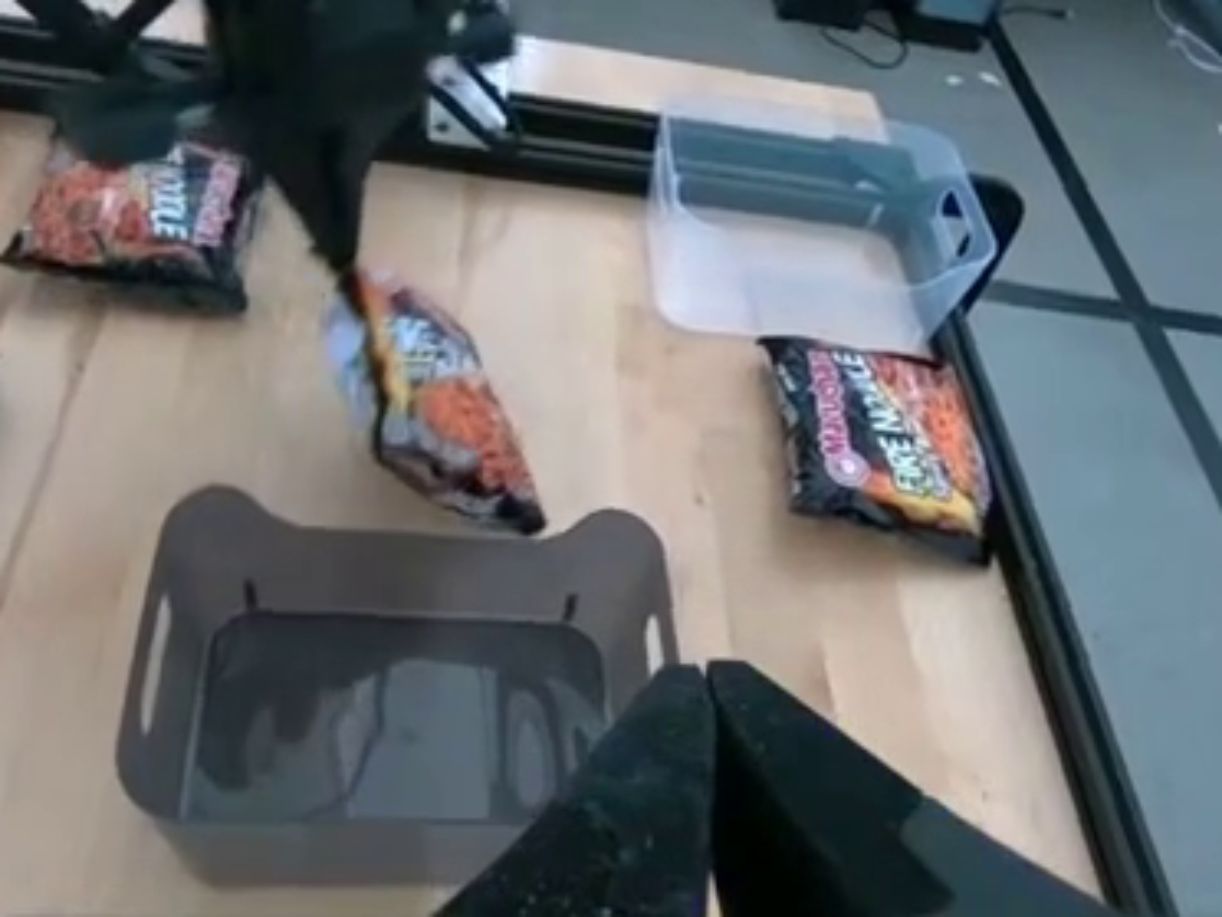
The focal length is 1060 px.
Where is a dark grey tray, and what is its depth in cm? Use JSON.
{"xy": [385, 678], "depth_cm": 46.5}
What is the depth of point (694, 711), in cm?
9.1
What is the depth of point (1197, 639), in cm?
171.4
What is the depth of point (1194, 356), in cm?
218.7
